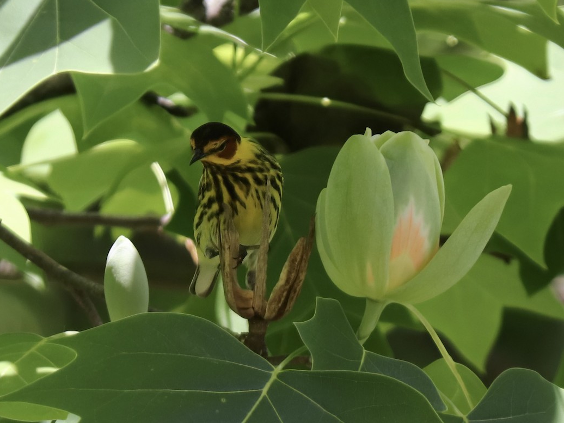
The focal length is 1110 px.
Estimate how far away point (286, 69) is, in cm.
57.4
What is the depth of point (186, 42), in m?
0.51
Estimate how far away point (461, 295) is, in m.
0.59
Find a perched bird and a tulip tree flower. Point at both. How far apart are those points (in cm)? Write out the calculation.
Perched bird: pixel (234, 190), depth: about 48.9 cm
Tulip tree flower: pixel (394, 223), depth: about 36.4 cm
Difference across the image: about 5.5 cm
Depth difference = 48.9 - 36.4 = 12.5 cm
Distance = sqrt(difference across the image^2 + depth difference^2) = sqrt(5.5^2 + 12.5^2) = 13.7 cm
